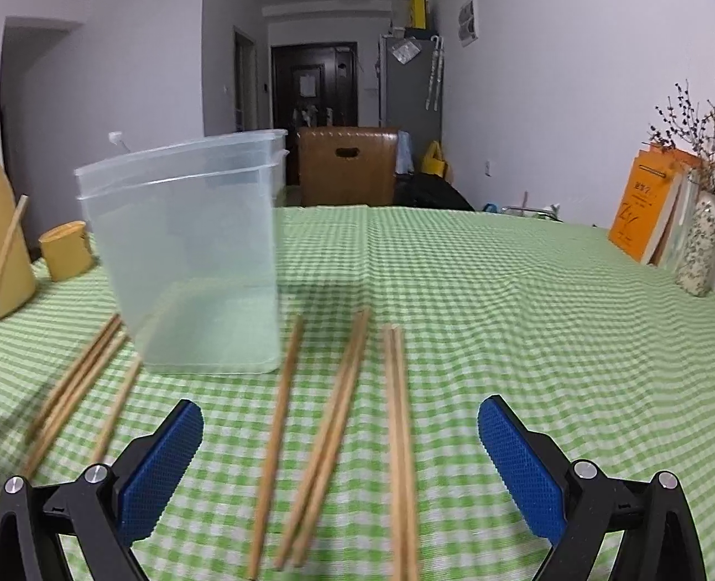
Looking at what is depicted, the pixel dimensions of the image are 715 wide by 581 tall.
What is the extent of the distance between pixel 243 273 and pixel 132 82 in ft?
10.321

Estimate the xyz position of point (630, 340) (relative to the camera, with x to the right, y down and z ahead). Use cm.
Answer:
(30.8, 5.2, 29.0)

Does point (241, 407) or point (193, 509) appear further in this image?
point (241, 407)

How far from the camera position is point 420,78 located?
2.566 meters

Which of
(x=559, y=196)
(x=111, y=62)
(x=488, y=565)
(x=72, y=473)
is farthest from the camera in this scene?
(x=111, y=62)

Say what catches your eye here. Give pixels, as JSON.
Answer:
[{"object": "orange book", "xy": [647, 213]}]

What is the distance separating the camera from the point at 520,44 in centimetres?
113.8

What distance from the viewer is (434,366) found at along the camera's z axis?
0.881 ft

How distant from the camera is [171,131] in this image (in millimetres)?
2300

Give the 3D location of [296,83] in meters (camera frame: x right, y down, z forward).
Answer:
(-0.800, -2.870, 4.030)

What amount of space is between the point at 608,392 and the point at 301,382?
26.3 centimetres

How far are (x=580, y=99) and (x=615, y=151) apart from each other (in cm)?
26.2

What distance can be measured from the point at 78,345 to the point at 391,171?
119.5 centimetres

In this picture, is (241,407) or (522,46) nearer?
(241,407)

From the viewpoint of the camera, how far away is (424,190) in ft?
6.132

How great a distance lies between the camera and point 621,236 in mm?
577

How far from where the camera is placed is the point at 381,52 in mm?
2470

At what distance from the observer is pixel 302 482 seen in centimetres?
17.1
